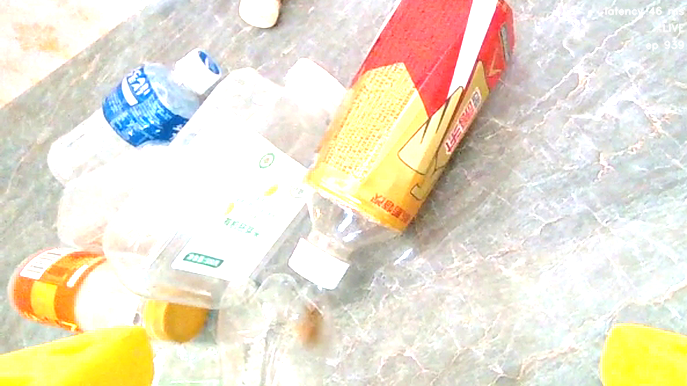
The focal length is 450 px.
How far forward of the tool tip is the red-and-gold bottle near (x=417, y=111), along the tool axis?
15.2 centimetres.

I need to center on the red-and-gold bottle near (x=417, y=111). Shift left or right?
Right.

